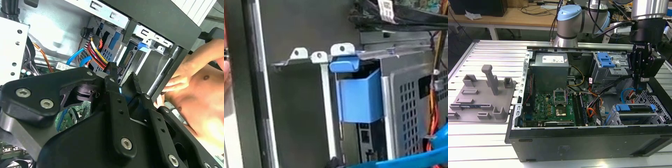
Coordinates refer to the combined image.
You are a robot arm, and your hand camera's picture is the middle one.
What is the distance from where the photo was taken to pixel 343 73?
208 millimetres

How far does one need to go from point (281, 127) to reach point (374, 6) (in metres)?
0.12

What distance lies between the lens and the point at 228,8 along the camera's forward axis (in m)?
0.23

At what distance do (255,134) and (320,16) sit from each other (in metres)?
0.12

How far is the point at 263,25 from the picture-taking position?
0.23 metres

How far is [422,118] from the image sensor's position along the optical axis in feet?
0.81

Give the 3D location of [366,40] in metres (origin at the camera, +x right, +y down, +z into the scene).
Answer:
(0.033, -0.047, 0.360)

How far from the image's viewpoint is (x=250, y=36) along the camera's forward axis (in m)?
0.23

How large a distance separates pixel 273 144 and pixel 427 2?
187mm

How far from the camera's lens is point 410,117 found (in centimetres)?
23.0

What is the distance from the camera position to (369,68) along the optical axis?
209mm

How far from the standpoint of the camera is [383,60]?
0.20 m

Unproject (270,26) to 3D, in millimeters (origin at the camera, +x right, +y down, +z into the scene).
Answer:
(-44, -39, 238)

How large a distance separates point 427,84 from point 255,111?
5.08 inches

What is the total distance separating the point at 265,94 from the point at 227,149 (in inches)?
13.84

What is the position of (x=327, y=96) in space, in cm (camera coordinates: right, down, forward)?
(-0.5, 0.8, 21.7)

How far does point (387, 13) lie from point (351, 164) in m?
0.12

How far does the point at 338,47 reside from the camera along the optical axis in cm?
20.1
